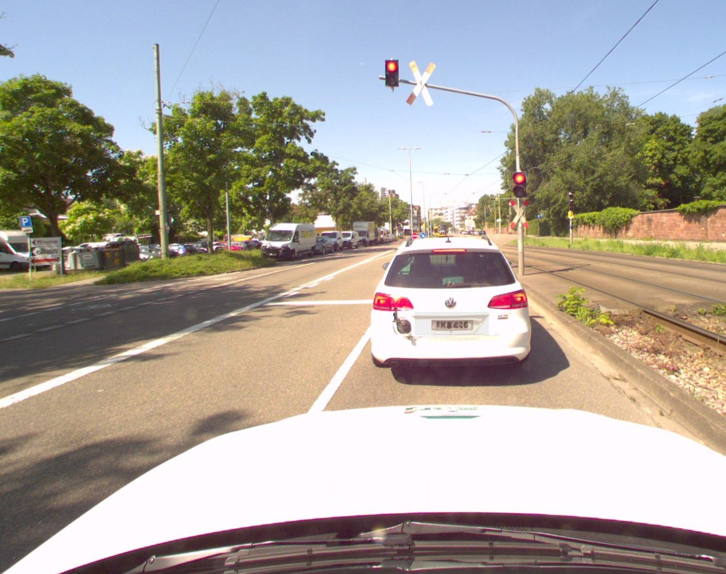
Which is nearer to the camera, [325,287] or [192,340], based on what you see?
[192,340]

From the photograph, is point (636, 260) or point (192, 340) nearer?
point (192, 340)

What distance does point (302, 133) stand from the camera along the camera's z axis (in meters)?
35.7

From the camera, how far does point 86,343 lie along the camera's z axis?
7.85 m

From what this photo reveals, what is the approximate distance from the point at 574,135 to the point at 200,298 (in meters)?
47.4

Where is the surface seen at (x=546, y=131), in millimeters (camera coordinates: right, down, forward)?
(21622, -17884, 50473)

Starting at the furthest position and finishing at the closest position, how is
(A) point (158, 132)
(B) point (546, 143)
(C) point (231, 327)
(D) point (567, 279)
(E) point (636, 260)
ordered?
1. (B) point (546, 143)
2. (A) point (158, 132)
3. (E) point (636, 260)
4. (D) point (567, 279)
5. (C) point (231, 327)

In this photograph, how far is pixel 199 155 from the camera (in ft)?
86.6

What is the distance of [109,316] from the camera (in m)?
10.9

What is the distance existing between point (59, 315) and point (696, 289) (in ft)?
44.9

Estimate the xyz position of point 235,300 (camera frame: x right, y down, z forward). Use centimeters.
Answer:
(-293, 24, 1196)

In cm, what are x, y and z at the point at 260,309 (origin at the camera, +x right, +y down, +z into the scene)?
(-195, 39, 998)

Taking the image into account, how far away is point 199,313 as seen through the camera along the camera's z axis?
10.2m

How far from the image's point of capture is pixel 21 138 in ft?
72.3

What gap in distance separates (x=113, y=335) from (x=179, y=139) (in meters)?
19.2

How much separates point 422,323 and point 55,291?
61.7ft

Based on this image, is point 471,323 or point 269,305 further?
point 269,305

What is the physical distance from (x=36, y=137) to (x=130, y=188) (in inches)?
232

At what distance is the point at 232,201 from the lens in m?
31.2

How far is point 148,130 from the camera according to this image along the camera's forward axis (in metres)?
25.5

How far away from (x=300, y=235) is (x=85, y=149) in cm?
1299

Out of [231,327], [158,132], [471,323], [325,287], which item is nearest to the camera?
[471,323]

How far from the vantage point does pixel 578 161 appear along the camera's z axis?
148 ft
